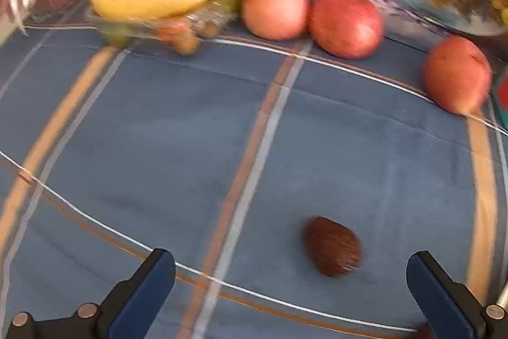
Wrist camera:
Would pulling the dark wrinkly date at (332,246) to the left bring it closer to the centre of the photo? Answer: Yes
Suppose the image is mirrored so that its top and bottom trade places. Is the dark wrinkly date then on the left or right side? Answer: Right
